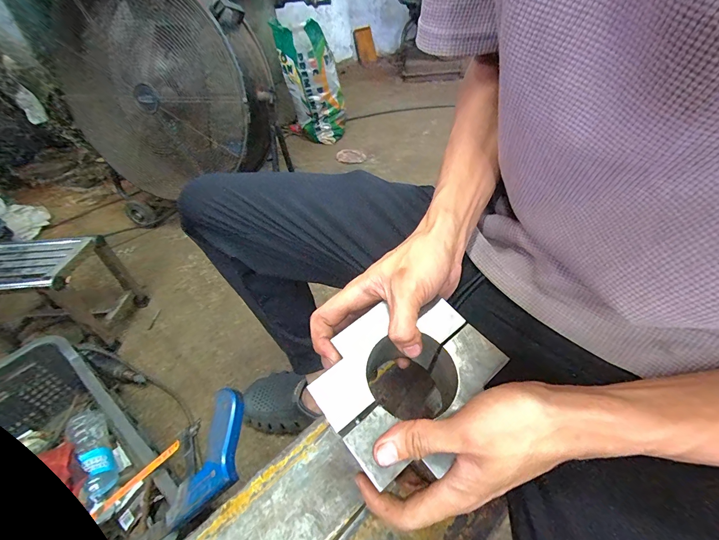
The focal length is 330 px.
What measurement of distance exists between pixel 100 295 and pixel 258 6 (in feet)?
5.630

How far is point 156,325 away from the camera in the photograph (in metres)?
0.918

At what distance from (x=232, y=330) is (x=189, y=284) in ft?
0.888

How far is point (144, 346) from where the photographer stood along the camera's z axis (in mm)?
863

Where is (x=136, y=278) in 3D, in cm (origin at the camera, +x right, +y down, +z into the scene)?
(-72.5, 2.7, 106.4)

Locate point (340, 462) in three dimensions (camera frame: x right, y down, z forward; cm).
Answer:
(-2.1, 20.5, 35.0)

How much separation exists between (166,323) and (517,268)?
3.083 ft

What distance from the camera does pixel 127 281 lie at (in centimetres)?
100.9

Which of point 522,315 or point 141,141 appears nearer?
point 522,315

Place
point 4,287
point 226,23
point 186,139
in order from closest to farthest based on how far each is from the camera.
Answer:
1. point 4,287
2. point 226,23
3. point 186,139

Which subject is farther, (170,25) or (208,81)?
(208,81)

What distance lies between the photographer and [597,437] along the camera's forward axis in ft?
0.596

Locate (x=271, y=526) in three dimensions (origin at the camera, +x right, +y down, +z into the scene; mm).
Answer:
(-84, 242, 310)

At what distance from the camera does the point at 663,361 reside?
0.234 meters

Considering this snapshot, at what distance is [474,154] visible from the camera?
30.6 centimetres

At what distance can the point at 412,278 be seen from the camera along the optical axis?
0.242 m

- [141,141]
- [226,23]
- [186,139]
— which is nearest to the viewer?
[226,23]

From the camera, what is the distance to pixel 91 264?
3.428 ft

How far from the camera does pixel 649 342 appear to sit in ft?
0.801

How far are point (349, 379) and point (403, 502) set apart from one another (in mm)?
83

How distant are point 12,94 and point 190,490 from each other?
75.62 inches

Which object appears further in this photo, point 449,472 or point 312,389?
point 312,389

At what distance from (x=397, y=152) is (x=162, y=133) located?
97.4cm
